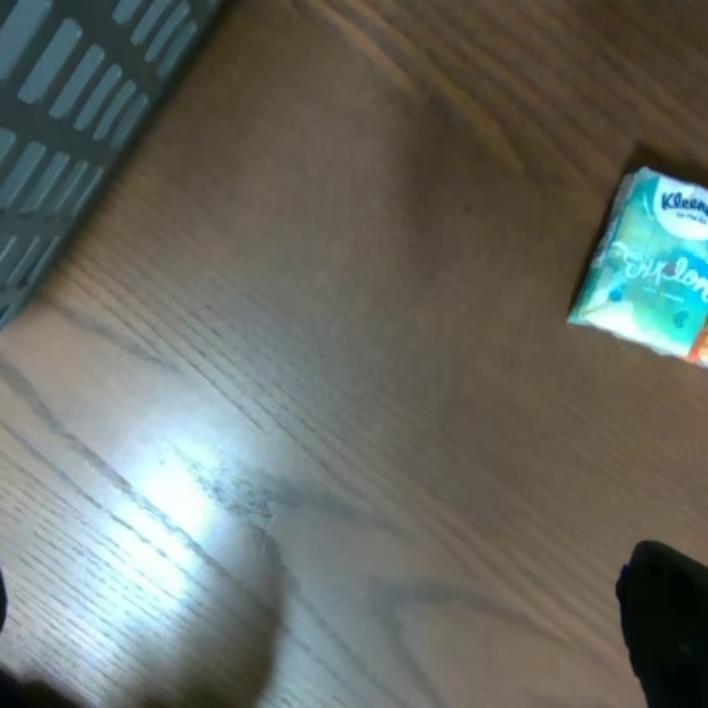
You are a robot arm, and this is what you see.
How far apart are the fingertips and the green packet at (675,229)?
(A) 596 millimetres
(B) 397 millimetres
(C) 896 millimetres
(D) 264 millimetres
D

